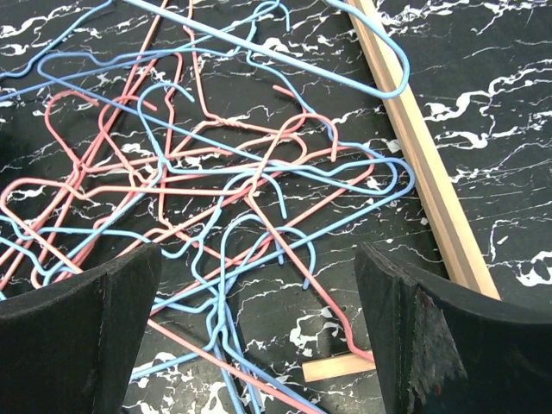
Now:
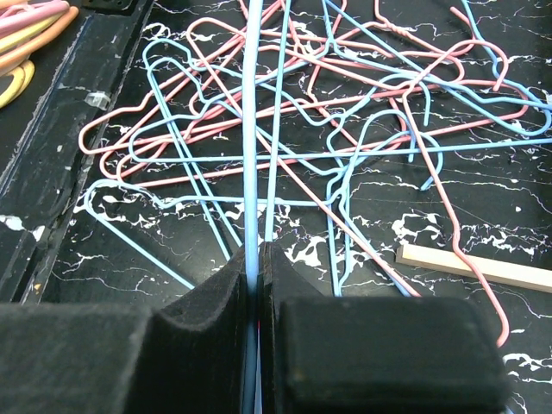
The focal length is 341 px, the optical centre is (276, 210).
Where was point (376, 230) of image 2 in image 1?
[275, 350]
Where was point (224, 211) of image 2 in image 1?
hidden
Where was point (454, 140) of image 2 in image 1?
[320, 218]
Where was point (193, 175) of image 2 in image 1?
hidden
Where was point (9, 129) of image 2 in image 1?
out of view
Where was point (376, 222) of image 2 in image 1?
[272, 341]
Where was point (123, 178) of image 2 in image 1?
out of view
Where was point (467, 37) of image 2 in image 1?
[299, 109]
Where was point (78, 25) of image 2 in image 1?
out of view
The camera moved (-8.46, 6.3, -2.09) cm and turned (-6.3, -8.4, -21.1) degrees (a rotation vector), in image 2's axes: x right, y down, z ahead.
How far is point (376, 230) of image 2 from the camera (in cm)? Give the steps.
Match in image 1: (275, 350)
Lens distortion: small
With the camera's turn undone = (275, 350) rotated by (6.3, 8.4, 21.1) degrees = (281, 308)
Disparity in x = 281 - 376 = -95 px
Pixels from centre = 281 - 276 = 5 px
Depth = (focal length · move right - pixels from centre · move ahead) / disparity = (341 · (-8.46) - 5 · (-2.09)) / (-95) = (-2884.86 - (-10.45)) / (-95) = -2874.41 / (-95) = 30.3 cm
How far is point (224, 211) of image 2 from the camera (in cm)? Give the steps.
Match in image 1: hidden, so can't triangulate
Depth ≈ 32.1 cm
